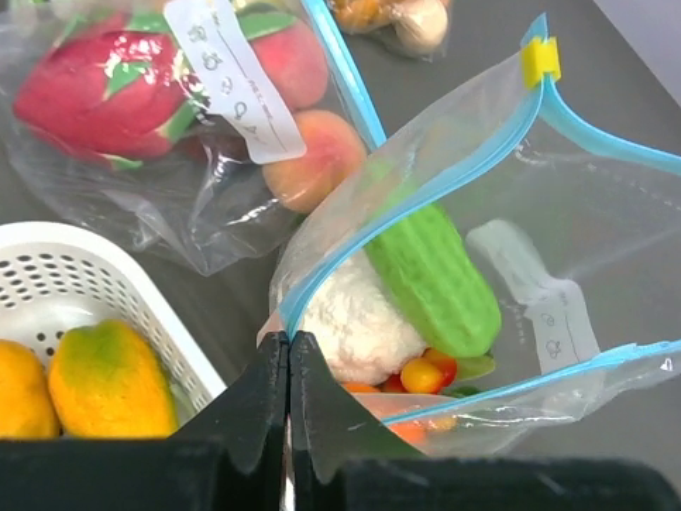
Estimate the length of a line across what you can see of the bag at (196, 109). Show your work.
True size ~ 25.2 cm
Edge pixels: (18, 172), (350, 56)
Size in pixels = sqrt((350 - 18)**2 + (172 - 56)**2) = 352 px
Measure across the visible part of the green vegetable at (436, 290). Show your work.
True size ~ 4.5 cm
Edge pixels: (401, 311), (474, 268)
Size in pixels = sqrt((474 - 401)**2 + (311 - 268)**2) = 85 px
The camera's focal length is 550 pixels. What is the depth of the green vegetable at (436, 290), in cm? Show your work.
Distance from the camera = focal length * true size / size in pixels = 550 * 4.5 / 85 = 29.1 cm
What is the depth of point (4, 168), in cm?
39.6
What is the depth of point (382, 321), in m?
0.32
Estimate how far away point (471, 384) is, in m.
0.33
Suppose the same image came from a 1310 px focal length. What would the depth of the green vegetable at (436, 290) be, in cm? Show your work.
Distance from the camera = focal length * true size / size in pixels = 1310 * 4.5 / 85 = 69.4 cm
